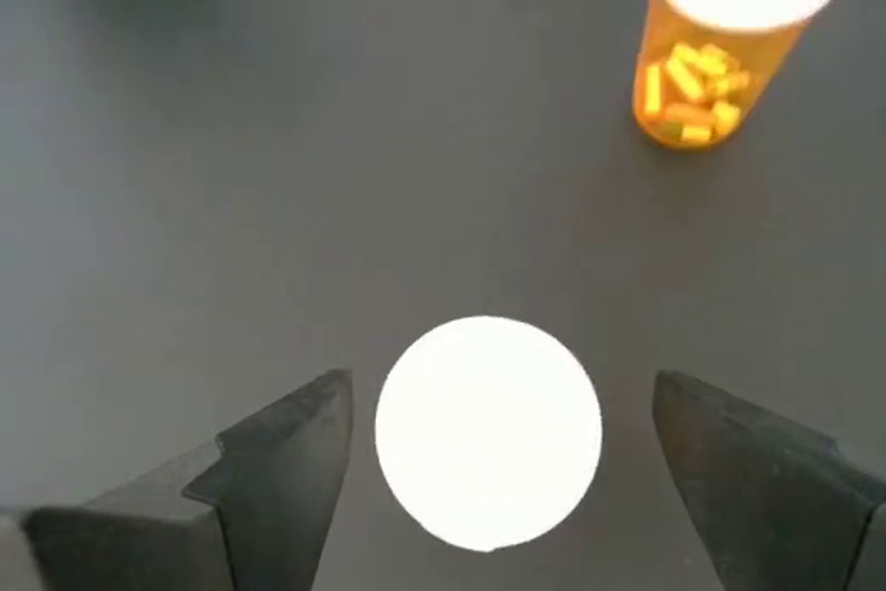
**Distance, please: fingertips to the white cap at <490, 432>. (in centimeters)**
Roughly 0.6 cm.

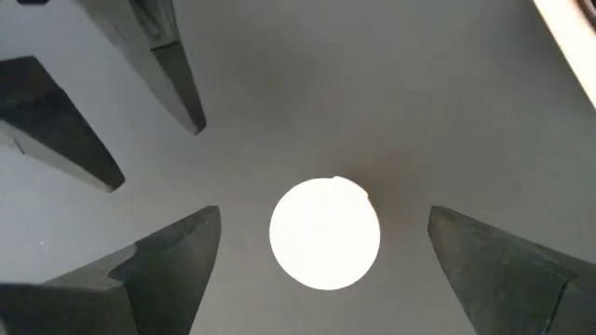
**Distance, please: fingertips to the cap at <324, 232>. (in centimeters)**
Roughly 1.6 cm.

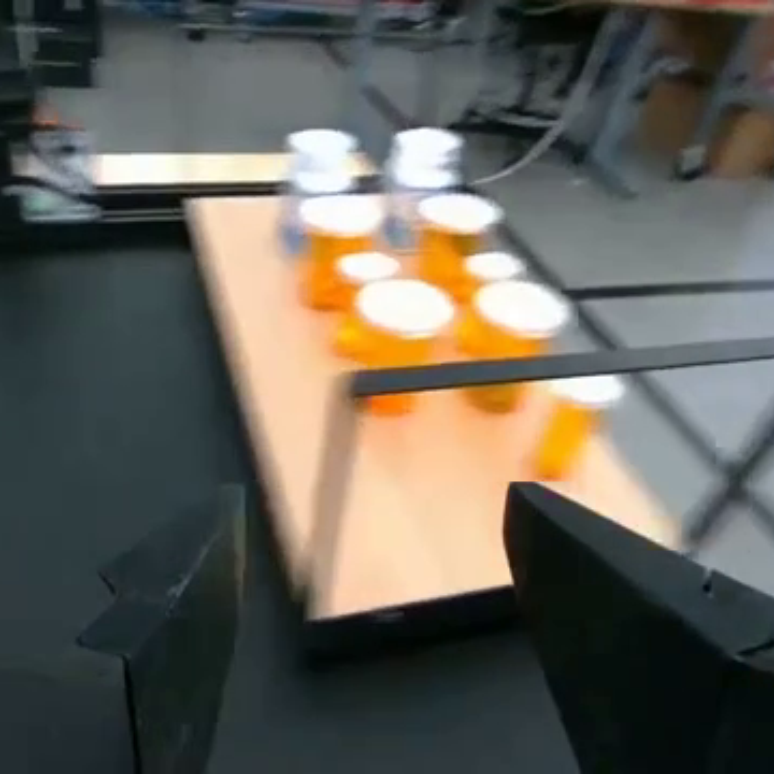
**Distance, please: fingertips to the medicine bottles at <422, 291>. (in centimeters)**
Roughly 28.8 cm.

